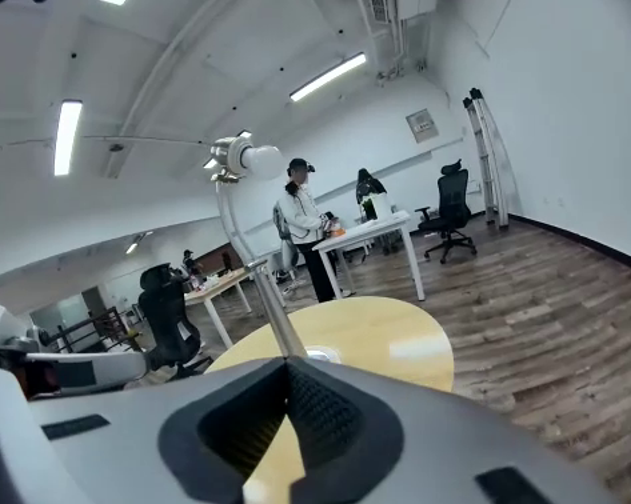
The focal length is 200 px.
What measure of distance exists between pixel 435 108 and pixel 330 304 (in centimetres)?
440.9

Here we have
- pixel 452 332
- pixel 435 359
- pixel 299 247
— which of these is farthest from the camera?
pixel 299 247

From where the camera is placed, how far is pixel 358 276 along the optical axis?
294.0 cm

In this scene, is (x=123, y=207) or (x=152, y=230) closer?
(x=123, y=207)

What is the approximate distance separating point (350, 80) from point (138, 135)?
3858 mm

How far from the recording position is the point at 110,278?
11.757ft

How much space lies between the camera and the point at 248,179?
495.8 cm

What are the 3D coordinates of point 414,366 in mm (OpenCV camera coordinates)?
(171, 188, 300)

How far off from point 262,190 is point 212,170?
1430 mm

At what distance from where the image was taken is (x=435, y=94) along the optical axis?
119.95 inches

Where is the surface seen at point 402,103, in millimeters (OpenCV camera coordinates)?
(1761, -2852, 3323)

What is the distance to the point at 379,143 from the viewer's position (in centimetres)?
371.7

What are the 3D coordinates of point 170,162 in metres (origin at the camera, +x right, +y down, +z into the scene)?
(-3.111, -2.027, 3.481)

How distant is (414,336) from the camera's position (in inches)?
14.55

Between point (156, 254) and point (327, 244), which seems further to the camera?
point (156, 254)

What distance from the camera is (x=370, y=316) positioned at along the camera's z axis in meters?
0.51

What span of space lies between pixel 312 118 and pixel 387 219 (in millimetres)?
3517

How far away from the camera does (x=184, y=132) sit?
2.94m

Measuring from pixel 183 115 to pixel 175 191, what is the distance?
79.25 inches

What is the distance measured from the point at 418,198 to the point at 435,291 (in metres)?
2.56

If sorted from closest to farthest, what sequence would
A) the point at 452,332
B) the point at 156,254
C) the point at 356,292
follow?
1. the point at 452,332
2. the point at 356,292
3. the point at 156,254

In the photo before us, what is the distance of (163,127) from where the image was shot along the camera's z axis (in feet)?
8.25

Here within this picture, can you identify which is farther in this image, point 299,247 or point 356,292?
point 356,292
